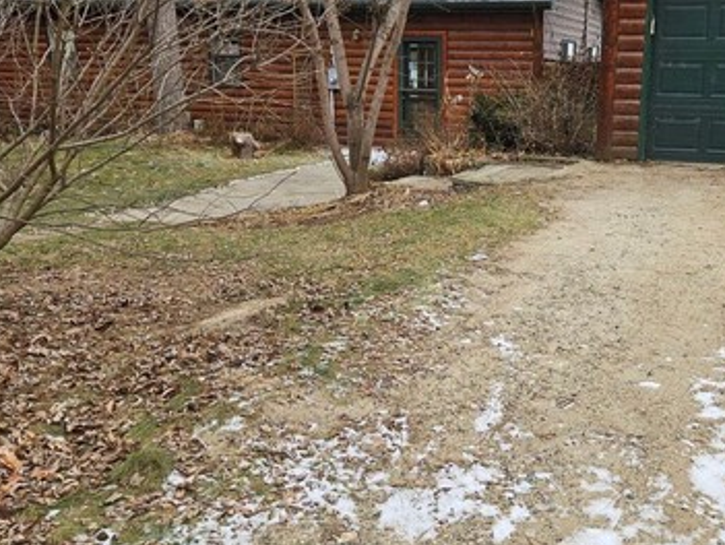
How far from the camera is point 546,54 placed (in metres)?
15.9

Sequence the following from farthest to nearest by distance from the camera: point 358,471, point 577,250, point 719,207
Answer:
point 719,207, point 577,250, point 358,471

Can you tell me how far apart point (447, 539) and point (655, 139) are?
7.81 m

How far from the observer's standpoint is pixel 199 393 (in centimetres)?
369

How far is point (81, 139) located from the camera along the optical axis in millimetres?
4327

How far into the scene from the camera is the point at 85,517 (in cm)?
294

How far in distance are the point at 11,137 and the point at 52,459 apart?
2.82 m

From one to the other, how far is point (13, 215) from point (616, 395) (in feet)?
9.83

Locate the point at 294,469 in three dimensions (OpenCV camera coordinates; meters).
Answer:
(-0.23, 0.68, 3.10)

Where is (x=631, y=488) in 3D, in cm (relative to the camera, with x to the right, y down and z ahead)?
(88, 71, 281)

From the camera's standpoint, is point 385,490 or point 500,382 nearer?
point 385,490

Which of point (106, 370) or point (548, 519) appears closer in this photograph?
point (548, 519)

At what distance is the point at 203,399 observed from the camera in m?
3.62

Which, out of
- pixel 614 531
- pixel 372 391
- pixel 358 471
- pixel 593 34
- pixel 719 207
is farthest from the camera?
pixel 593 34

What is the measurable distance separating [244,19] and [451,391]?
3.02 m

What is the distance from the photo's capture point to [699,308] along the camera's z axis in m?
4.41

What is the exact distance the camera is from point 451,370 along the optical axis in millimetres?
3840

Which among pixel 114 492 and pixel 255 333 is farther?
pixel 255 333

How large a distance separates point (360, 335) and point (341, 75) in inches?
203

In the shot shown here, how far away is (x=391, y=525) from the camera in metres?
2.77

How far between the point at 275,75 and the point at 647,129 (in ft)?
26.8

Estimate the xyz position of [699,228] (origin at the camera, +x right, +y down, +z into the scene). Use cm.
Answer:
(243, -32, 614)

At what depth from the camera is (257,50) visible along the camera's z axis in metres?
5.30
